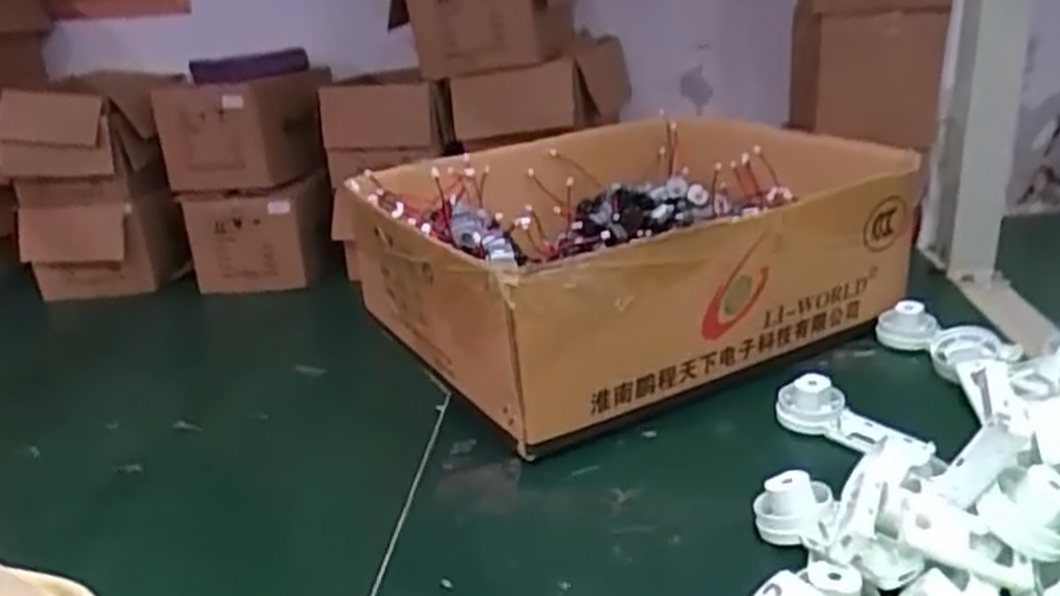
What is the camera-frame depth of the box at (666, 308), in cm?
68.7
